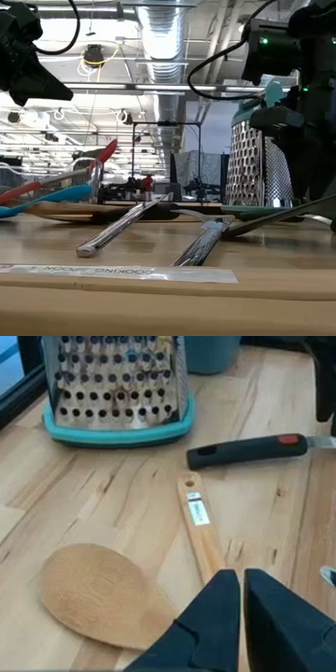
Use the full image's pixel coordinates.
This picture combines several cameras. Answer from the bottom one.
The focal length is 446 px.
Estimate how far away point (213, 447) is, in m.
0.430
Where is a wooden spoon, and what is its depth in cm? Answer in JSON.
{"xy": [121, 590], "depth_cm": 31.3}
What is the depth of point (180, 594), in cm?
32.3
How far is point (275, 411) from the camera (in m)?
0.516
